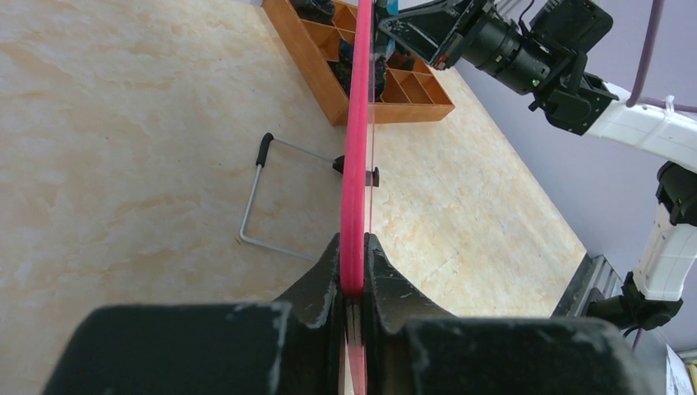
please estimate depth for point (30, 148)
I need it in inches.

11.1 in.

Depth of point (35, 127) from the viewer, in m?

0.293 m.

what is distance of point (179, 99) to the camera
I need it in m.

0.396 m.

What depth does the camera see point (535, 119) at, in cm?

102.3 cm.

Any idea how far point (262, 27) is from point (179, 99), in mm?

242 mm.

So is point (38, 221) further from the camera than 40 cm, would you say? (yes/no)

No.

